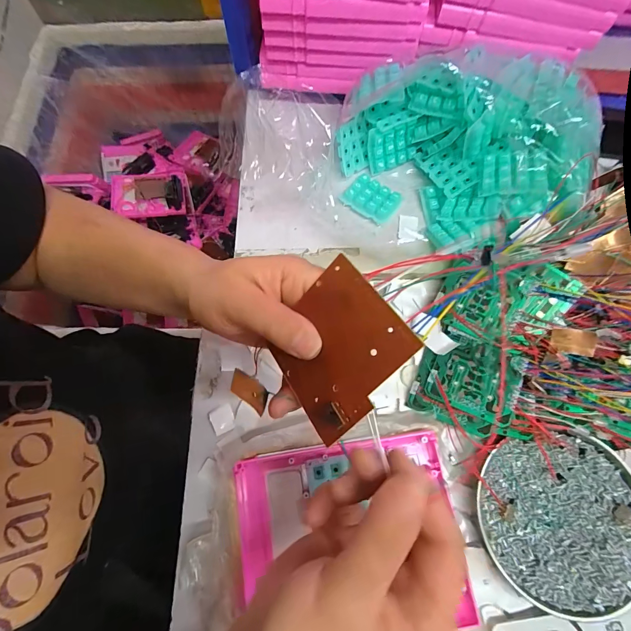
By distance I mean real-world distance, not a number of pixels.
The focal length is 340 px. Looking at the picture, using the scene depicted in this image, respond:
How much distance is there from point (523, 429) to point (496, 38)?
0.38m

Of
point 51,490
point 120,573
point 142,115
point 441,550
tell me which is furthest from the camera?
point 142,115

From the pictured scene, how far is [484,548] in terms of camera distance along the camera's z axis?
279 millimetres

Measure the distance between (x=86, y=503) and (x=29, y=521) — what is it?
3.6 cm

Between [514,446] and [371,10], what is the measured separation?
422 millimetres

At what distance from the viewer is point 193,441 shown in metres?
0.32

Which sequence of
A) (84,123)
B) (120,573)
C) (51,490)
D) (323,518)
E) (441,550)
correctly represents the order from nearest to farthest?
(441,550) < (323,518) < (51,490) < (120,573) < (84,123)

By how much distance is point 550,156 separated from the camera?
297 millimetres

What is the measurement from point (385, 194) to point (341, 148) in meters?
0.07

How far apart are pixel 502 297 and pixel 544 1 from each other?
27.7 cm

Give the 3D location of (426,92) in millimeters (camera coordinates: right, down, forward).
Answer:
(112, -226, 343)

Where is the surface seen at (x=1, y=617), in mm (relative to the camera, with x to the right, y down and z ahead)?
(-152, 146, 165)

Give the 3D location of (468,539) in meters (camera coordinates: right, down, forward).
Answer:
(0.128, 0.188, 0.285)

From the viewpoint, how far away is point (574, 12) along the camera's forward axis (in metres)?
0.32

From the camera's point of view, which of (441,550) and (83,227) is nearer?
(441,550)

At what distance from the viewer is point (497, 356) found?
30.8 centimetres

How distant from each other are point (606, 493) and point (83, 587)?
43.7 centimetres

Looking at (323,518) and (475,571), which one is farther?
(475,571)

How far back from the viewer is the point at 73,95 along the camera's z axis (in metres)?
1.02

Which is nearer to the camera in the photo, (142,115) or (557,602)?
(557,602)

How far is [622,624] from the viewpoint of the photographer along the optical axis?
0.26 m

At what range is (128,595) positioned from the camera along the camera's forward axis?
0.935ft

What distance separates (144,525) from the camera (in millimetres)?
322
